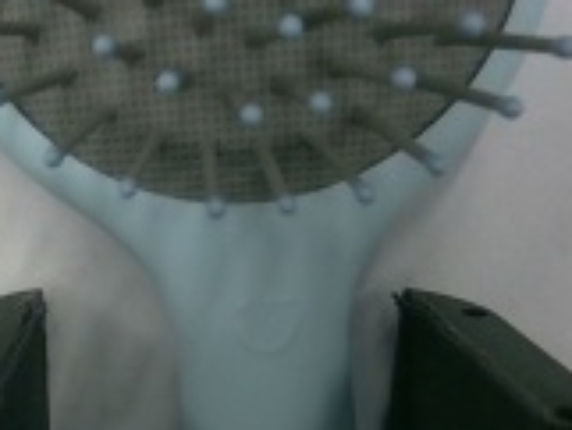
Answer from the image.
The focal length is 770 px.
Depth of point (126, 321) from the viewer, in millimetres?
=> 110 mm.
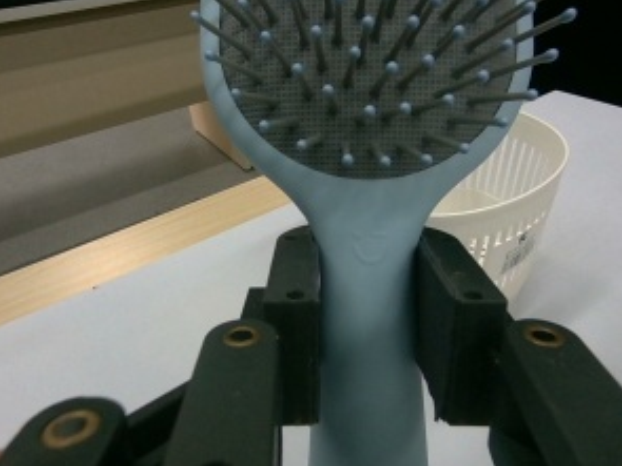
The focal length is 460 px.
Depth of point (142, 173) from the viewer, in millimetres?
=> 1937 mm.
